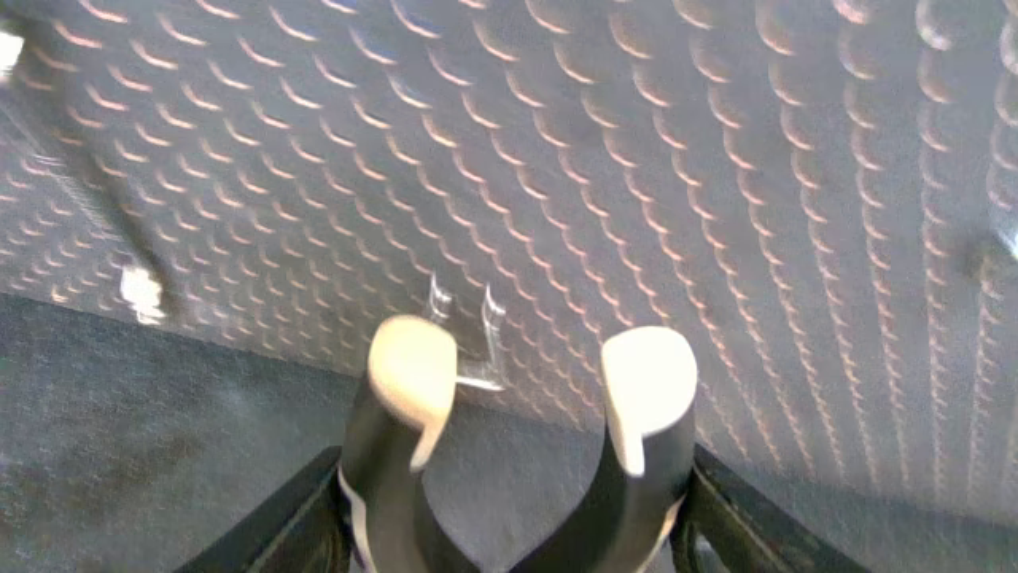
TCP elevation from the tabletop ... 23.5 centimetres
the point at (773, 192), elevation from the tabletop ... 20.4 centimetres
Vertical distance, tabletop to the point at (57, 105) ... 15.4 centimetres
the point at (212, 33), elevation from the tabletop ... 20.8 centimetres
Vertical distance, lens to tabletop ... 33.5 centimetres
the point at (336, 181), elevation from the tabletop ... 14.8 centimetres
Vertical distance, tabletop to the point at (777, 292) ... 14.7 centimetres
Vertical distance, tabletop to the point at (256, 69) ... 19.8 centimetres
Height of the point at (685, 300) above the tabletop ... 12.4 centimetres
